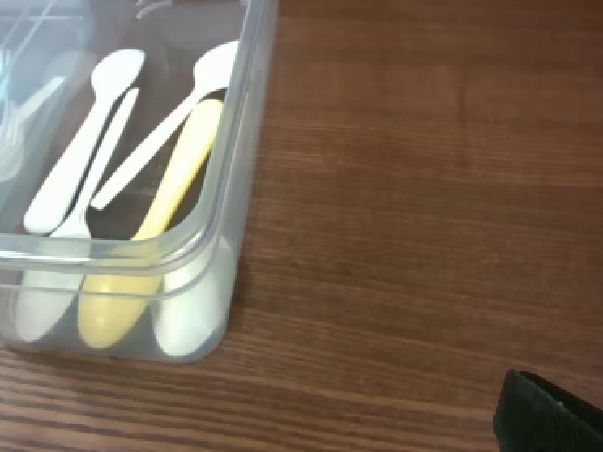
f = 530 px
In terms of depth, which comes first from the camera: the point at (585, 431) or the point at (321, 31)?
the point at (585, 431)

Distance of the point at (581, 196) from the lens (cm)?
~28.3 centimetres

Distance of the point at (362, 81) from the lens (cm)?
~33.9 centimetres

